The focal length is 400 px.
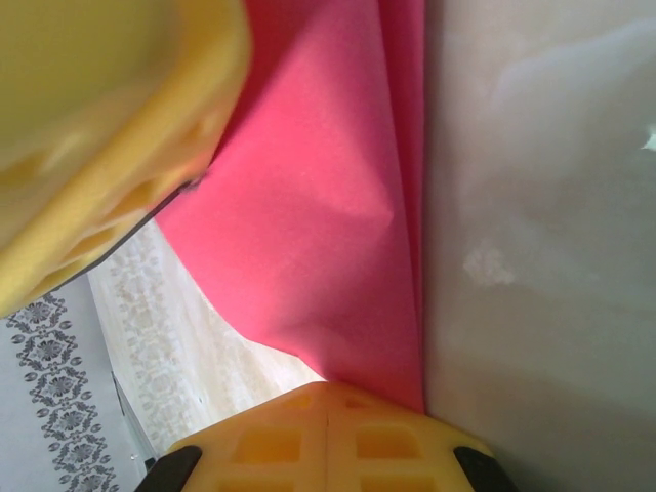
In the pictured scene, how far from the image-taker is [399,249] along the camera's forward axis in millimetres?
67

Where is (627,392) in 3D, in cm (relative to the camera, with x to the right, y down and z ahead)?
(3.5, 1.7, 4.7)

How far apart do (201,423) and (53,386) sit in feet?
1.564

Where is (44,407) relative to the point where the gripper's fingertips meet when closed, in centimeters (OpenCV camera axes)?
(-40.3, 18.7, 47.1)

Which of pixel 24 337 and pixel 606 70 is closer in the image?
pixel 606 70

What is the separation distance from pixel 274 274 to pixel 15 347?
2.019ft

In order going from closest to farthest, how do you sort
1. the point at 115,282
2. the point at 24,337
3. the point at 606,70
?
the point at 606,70 < the point at 115,282 < the point at 24,337

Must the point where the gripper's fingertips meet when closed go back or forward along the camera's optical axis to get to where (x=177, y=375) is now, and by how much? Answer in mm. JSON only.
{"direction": "forward", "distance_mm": 150}

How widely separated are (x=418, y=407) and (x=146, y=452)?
0.530 m

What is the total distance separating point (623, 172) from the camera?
42 mm

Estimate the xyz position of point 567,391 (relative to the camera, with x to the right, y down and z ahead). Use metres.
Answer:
(0.032, 0.019, 0.053)

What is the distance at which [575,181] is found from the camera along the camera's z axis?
46 mm

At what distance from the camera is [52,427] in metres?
0.574

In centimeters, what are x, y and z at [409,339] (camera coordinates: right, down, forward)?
(1.4, 1.6, 7.2)

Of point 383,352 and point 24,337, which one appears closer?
point 383,352

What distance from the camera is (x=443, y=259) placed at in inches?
2.53

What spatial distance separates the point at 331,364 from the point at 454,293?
36 millimetres

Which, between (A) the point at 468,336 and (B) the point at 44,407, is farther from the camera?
(B) the point at 44,407

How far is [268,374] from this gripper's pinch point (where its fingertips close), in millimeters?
44

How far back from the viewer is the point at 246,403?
0.511 feet

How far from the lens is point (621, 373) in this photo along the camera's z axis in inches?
1.85

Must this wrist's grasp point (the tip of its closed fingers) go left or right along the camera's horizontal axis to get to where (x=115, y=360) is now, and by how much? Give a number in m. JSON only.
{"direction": "left", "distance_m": 0.275}

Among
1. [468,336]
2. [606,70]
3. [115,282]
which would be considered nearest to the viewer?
[606,70]

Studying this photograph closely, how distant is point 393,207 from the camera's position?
65 millimetres

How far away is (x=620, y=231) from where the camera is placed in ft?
0.144

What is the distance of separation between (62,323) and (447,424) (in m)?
0.633

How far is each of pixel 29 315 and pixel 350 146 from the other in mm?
629
